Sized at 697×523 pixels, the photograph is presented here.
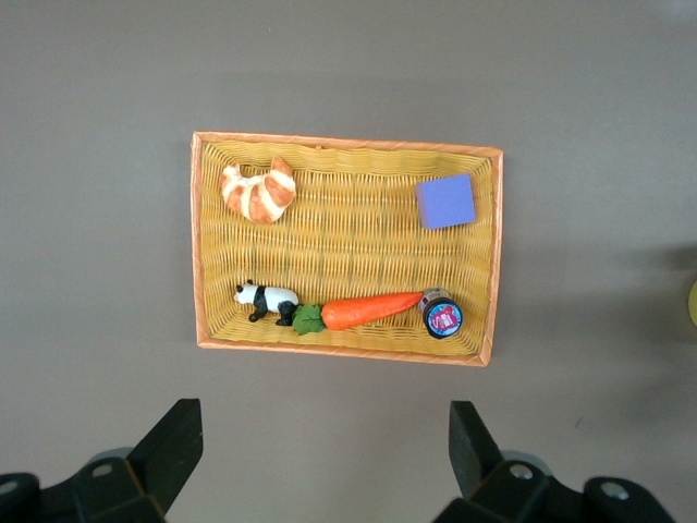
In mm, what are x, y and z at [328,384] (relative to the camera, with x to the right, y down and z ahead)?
(-36, 178, 637)

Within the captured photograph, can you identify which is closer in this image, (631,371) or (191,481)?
(631,371)

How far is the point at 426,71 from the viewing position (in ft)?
1.885

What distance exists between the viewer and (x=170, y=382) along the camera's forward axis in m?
0.644

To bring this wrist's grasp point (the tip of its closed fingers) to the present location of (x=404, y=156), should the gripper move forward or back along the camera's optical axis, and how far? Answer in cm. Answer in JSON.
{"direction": "forward", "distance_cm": 37.6}

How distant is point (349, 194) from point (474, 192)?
0.559 feet

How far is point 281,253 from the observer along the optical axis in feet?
1.996

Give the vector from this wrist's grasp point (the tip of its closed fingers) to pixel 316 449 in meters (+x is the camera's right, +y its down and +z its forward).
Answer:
(-0.045, 0.222, 0.488)

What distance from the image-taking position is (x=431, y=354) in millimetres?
566

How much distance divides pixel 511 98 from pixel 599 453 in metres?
0.545

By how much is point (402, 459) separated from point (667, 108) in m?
0.628

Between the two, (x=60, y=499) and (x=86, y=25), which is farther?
(x=86, y=25)

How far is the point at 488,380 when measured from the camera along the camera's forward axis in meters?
0.630

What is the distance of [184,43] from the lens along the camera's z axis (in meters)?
0.578

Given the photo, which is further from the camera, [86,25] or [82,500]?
[86,25]

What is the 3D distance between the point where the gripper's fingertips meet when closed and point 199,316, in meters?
0.444

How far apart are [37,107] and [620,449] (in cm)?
99.5

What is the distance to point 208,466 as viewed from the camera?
66.1 centimetres

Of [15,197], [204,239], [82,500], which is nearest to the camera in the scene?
[82,500]

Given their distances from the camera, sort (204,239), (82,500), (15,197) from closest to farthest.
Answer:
(82,500) < (204,239) < (15,197)

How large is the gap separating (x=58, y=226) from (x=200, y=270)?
248 mm

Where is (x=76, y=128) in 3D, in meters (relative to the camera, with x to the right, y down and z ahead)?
(-0.393, -0.197, 0.597)

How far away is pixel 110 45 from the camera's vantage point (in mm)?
581

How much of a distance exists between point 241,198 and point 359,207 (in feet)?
0.533

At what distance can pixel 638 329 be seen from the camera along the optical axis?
61.3 centimetres

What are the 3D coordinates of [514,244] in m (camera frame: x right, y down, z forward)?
(0.232, -0.031, 0.602)

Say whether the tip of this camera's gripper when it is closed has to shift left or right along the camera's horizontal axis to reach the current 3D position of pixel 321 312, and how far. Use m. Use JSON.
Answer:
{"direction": "left", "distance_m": 0.032}
